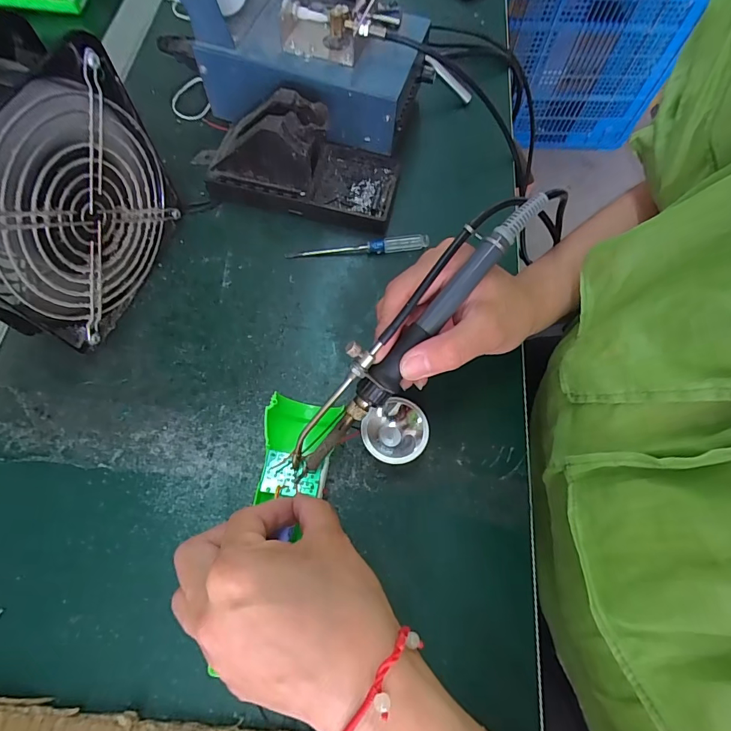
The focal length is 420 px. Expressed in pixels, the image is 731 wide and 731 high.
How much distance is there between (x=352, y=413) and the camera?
0.248 m

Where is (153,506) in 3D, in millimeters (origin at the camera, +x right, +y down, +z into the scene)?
(-143, 95, 281)

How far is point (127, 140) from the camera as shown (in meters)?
0.284

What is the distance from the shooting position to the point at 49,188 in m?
0.244

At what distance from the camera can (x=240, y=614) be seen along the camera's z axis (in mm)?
167

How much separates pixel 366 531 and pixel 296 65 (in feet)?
1.239

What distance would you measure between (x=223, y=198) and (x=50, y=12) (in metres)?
0.415

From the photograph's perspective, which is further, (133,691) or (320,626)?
(133,691)

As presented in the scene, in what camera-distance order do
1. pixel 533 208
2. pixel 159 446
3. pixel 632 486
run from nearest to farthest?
pixel 632 486, pixel 533 208, pixel 159 446

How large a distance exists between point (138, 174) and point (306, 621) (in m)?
0.311

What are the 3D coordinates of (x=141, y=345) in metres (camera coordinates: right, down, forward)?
(-0.175, -0.015, 0.325)

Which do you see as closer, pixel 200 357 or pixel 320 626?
pixel 320 626

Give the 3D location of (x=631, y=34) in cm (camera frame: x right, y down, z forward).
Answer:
(73.5, -91.6, 115.3)

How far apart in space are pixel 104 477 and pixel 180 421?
0.198ft

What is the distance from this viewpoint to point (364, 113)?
35.7 cm

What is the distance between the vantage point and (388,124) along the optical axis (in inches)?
14.09

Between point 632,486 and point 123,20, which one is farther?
point 123,20

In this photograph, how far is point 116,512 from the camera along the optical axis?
27.9 centimetres

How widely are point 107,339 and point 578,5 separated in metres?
1.420

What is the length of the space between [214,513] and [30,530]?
0.390ft

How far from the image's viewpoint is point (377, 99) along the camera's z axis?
13.52 inches

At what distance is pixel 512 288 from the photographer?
0.828 ft

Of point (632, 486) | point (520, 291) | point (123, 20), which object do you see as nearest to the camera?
point (632, 486)
